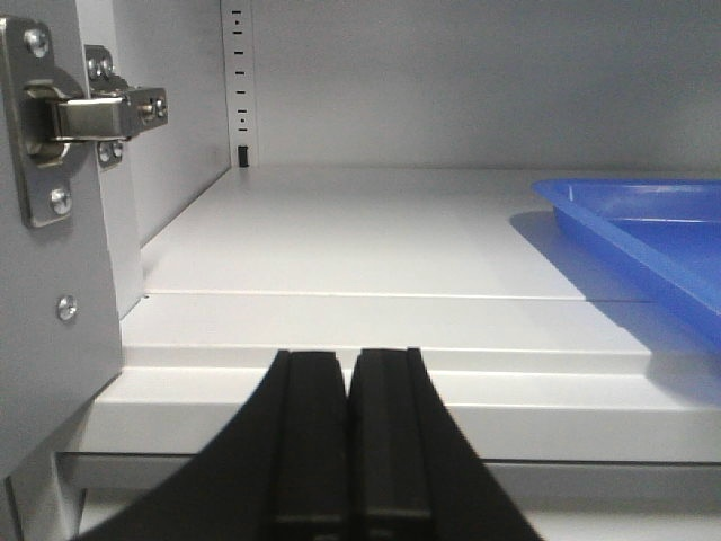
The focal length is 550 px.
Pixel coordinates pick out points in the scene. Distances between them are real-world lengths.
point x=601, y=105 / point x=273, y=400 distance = 598 millimeters
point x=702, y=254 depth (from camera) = 336 millimeters
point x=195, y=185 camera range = 469 millimeters
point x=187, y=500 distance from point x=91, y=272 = 147 millimeters
